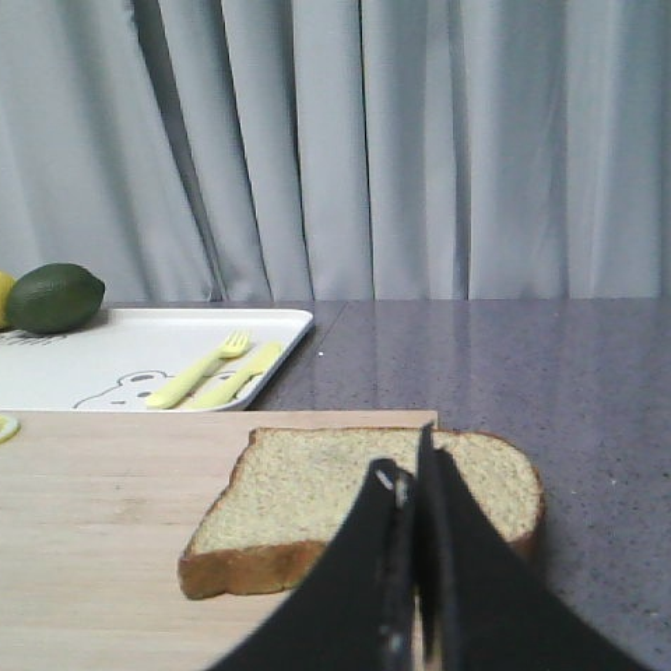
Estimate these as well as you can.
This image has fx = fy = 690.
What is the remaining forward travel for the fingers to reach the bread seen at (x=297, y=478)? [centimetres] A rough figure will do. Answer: Roughly 17 centimetres ahead of the tips.
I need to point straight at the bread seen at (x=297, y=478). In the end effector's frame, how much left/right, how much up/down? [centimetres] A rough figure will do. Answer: You'd move 5 centimetres to the left and 11 centimetres down.
